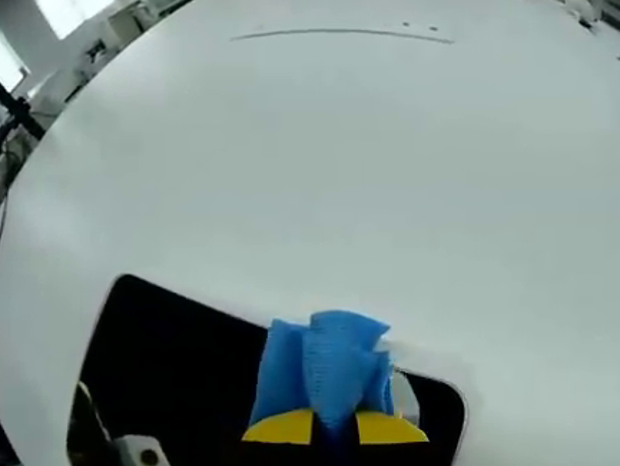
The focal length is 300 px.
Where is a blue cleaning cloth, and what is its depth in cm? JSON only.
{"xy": [322, 366], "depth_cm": 11.1}
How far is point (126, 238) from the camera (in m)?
0.20
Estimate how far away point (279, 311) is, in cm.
15.9
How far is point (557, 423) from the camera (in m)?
0.11
